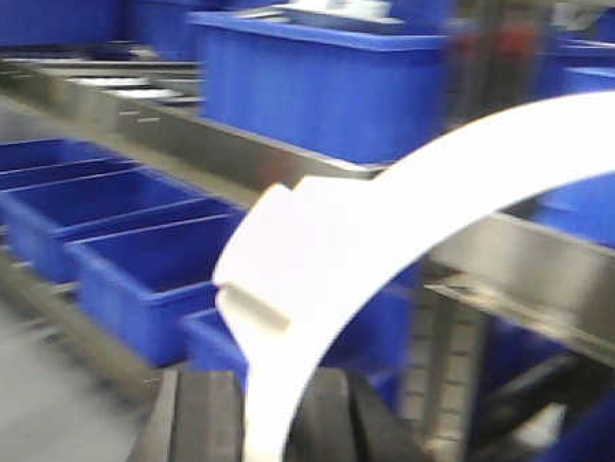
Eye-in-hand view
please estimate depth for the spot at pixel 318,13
0.891 meters.
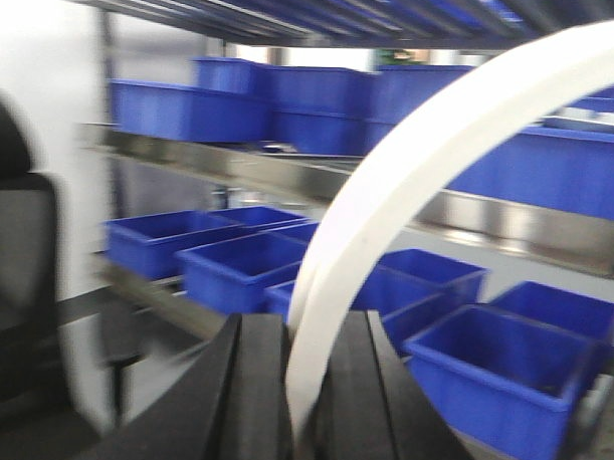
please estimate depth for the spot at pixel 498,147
0.947 meters.
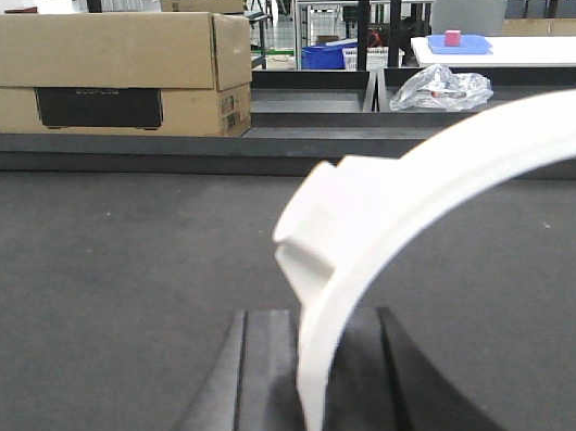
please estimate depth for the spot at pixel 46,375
0.590 meters.
